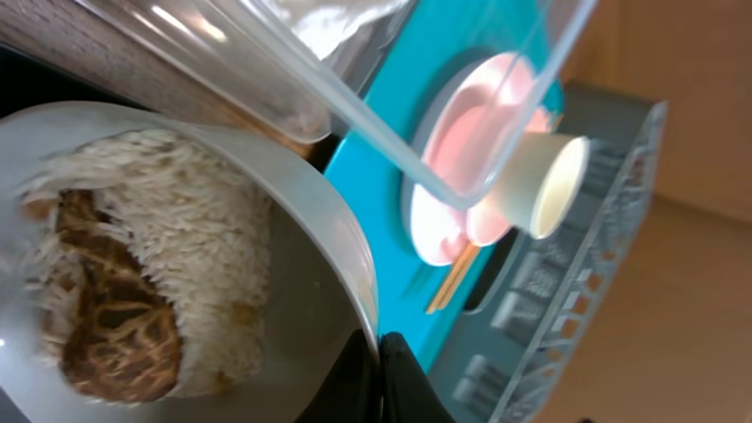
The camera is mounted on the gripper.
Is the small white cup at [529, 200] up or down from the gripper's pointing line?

It's down.

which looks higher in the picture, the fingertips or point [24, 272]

In the picture, point [24, 272] appears higher than the fingertips.

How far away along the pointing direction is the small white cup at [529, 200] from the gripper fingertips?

160mm or so.

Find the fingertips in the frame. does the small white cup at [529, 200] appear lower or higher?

In the frame, the small white cup at [529, 200] appears higher than the fingertips.

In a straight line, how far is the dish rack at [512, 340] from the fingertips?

I'd put it at 390mm.

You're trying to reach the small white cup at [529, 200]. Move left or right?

Right, that's it.

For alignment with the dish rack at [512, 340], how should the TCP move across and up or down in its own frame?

You'd move 156mm right and 250mm down.

